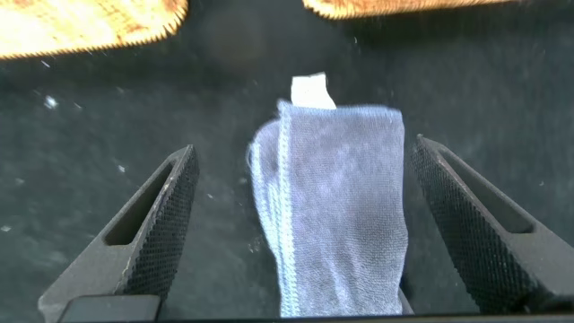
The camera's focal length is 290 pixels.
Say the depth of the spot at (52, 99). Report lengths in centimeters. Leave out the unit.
17.5
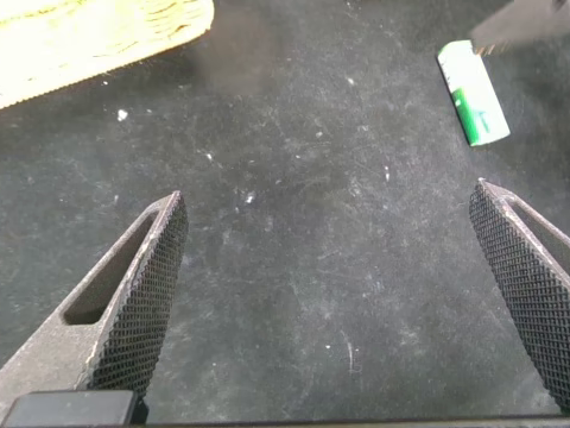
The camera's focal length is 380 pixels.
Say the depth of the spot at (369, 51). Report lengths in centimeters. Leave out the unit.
29.1
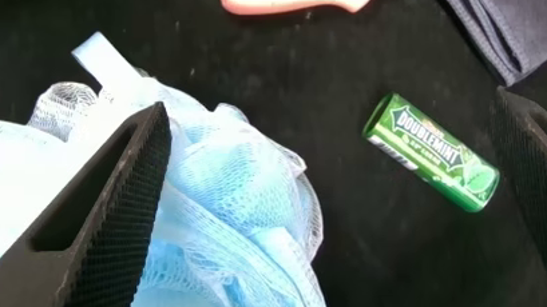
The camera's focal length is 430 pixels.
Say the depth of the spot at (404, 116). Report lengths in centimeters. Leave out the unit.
23.8
